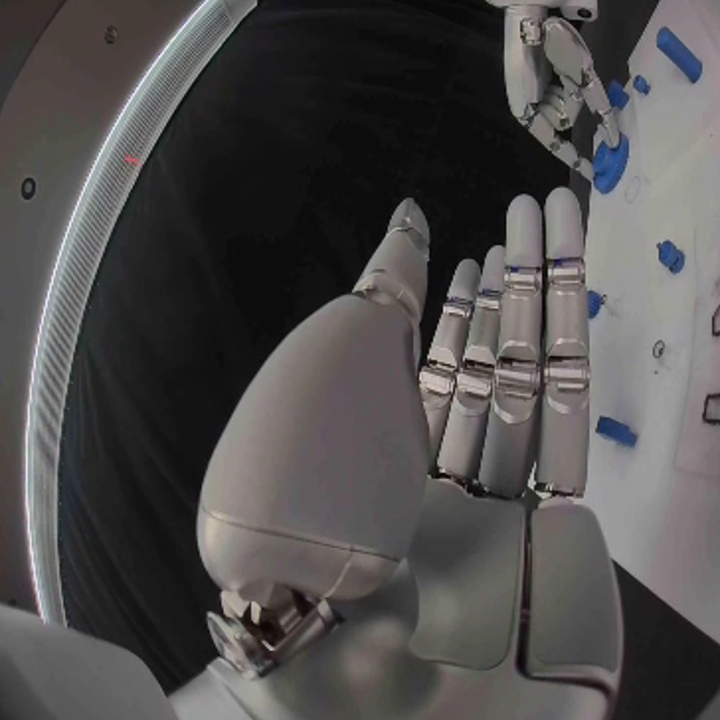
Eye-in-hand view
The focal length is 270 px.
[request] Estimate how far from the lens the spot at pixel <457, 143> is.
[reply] Roughly 0.598 m.
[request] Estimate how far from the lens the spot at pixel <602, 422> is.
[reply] Roughly 0.115 m.
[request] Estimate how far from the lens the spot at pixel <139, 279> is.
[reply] Roughly 0.756 m.
